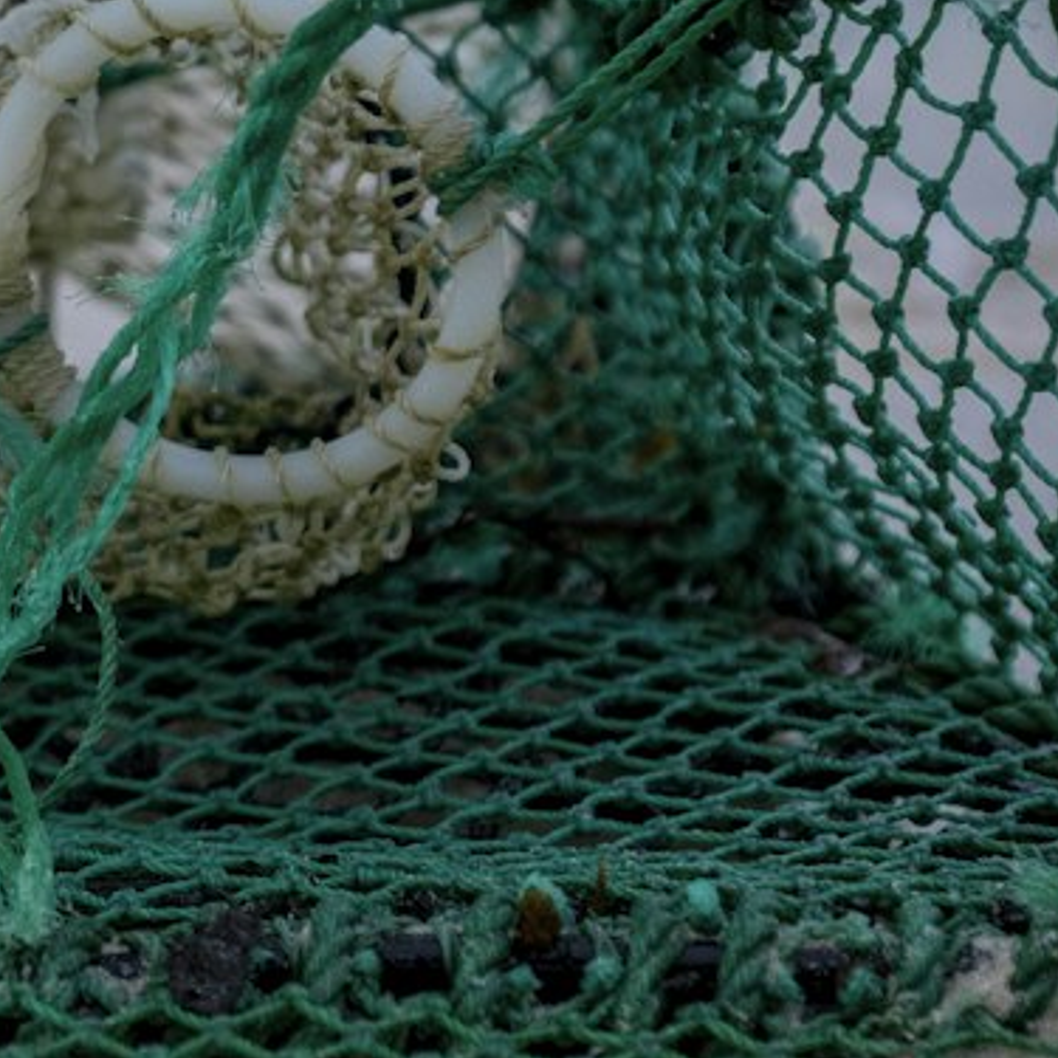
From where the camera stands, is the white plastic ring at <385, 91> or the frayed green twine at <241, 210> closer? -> That's the frayed green twine.
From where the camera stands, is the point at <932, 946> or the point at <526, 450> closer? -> That's the point at <932, 946>.
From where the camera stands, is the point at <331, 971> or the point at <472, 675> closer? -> That's the point at <331, 971>.
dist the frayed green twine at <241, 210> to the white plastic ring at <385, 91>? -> They're about 0.154 m apart.
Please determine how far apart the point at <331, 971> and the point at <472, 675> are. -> Around 0.168 m, point to point.
